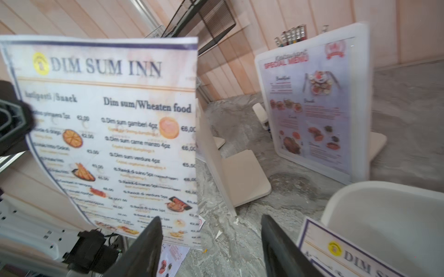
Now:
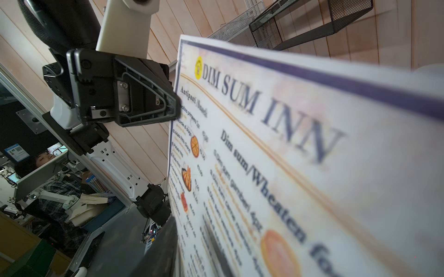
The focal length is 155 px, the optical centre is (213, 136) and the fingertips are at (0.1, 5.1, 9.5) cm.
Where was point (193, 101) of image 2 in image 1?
[47, 98]
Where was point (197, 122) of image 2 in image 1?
[64, 114]
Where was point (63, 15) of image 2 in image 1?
out of view
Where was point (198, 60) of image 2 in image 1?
[37, 56]
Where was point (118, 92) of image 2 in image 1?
out of view
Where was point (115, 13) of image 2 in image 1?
out of view
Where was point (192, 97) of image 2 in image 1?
[42, 95]
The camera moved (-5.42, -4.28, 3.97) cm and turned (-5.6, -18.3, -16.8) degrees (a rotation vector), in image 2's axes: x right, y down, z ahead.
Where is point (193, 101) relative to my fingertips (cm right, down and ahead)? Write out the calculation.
Same point in image 1: (47, 98)
Lens distortion: small
With the camera's turn undone = (47, 98) rotated by (5.6, 18.3, 16.8) degrees = (139, 60)
Parallax in x = 139 - 193 = -54 px
Pixels from centre = 139 - 213 = -74 px
Depth = (focal length × move right - pixels from centre × move ahead) / parallax = (155 × (-5.42) - (-74) × 3.97) / (-54) = (-840.1 - (-293.78)) / (-54) = -546.32 / (-54) = 10.1 cm
Right of the camera = (x - centre x) × depth / focal length = (193 - 213) × 10.1 / 155 = -1.3 cm
Down from the camera = (y - centre y) × depth / focal length = (101 - 136) × 10.1 / 155 = -2.3 cm
From the fingertips = (right, down, depth) - fingertips = (-1.3, -2.3, 10.1) - (0.1, 5.1, 9.5) = (-1.4, -7.4, 0.6) cm
Between the fingers? no
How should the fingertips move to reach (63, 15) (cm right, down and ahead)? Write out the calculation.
Same point in image 1: out of view, so can't triangulate
Depth by eye ≈ 16.4 cm
Right of the camera ≈ -15.9 cm
Down from the camera ≈ -12.1 cm
From the fingertips = (right, down, depth) - fingertips = (-15.9, -12.1, 16.4) - (0.1, 5.1, 9.5) = (-16.0, -17.2, 6.9) cm
Between the fingers? no
